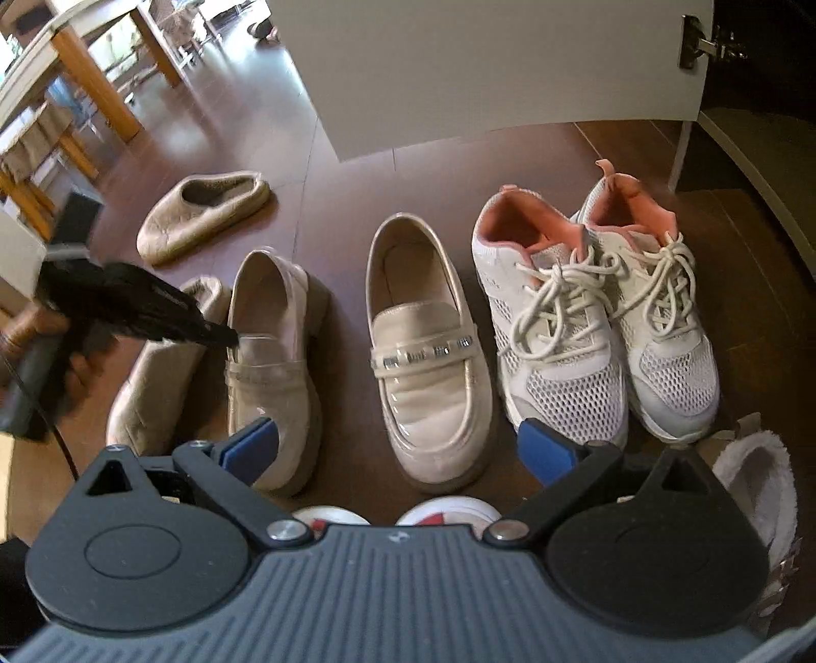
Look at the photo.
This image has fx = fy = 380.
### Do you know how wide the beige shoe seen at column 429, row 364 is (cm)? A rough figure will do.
9

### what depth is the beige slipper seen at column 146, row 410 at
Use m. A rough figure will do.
0.34

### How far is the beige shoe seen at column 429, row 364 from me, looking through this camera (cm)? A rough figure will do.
28

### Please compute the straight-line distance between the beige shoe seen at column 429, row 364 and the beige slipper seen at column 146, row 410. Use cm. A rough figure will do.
32

